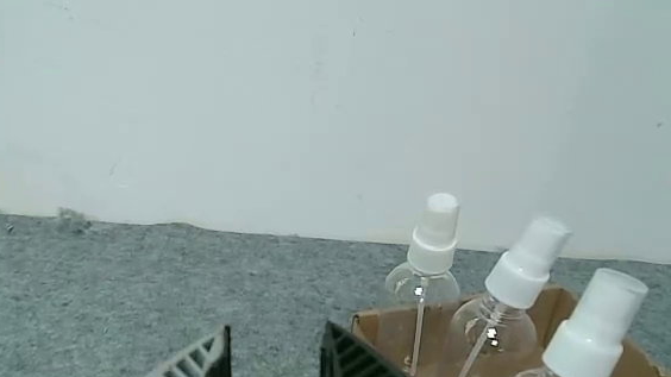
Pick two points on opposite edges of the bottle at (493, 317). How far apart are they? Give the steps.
Actual size ~ 4.1 cm
Edges: (469, 302), (535, 344)
Apparent size = sqrt((535 - 469)**2 + (344 - 302)**2) = 78 px
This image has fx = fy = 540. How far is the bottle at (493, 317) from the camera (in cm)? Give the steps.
Depth = focal length * actual size / apparent size = 540 * 4.1 / 78 = 28.4 cm
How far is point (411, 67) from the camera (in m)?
0.53
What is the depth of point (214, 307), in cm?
49.9
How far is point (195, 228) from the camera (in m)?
0.62
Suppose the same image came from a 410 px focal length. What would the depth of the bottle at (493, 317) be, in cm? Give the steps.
Depth = focal length * actual size / apparent size = 410 * 4.1 / 78 = 21.6 cm
